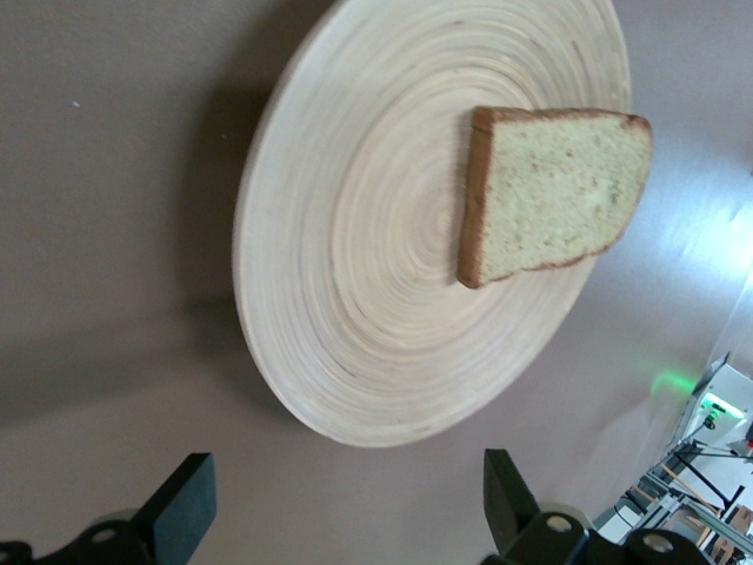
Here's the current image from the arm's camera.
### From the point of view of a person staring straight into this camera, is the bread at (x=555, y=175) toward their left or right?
Left

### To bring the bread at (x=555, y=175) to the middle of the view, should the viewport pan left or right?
Right

